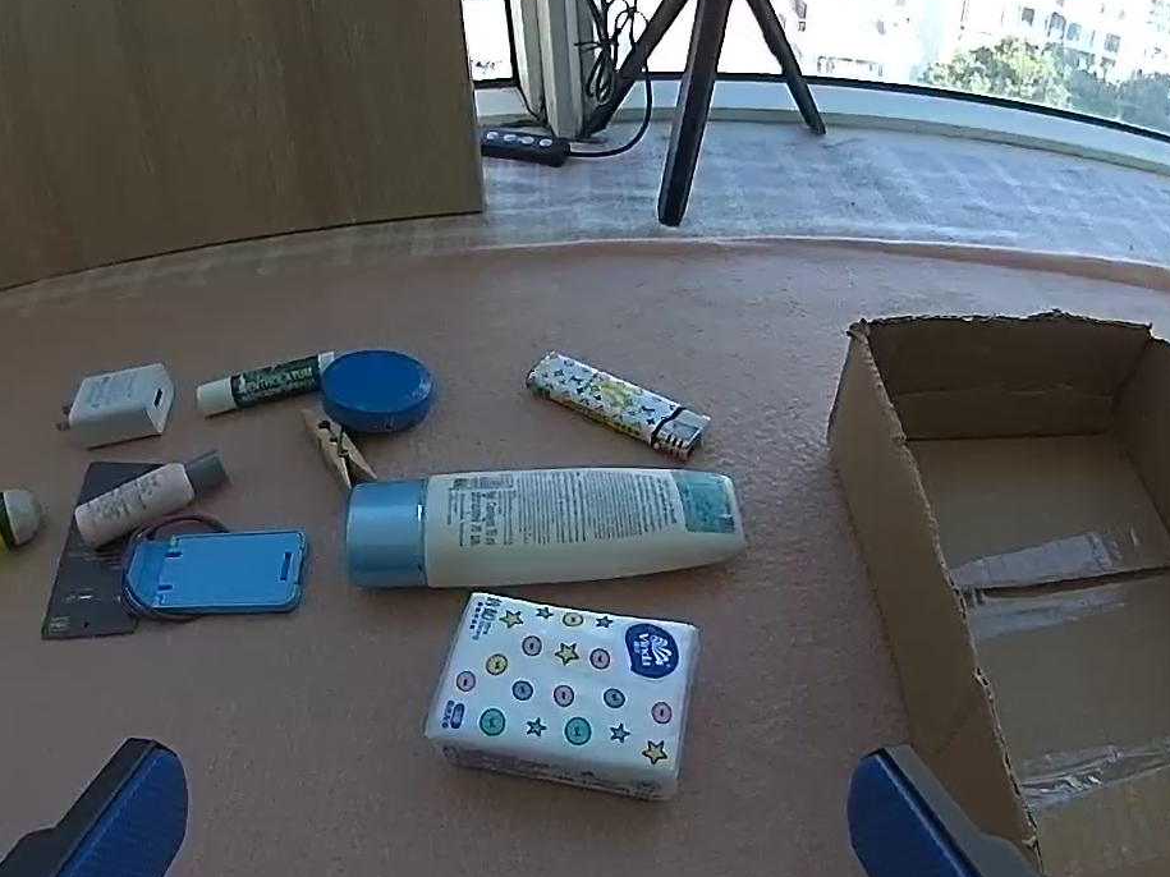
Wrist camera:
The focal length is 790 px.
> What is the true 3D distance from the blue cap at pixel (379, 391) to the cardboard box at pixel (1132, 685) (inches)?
13.4 in
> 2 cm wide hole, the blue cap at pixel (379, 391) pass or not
No
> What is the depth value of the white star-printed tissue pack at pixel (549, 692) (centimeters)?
23.6 cm
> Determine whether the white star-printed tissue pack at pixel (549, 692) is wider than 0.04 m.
Yes
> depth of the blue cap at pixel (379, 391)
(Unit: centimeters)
34.5 cm
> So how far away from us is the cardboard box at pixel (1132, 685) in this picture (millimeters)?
231 mm
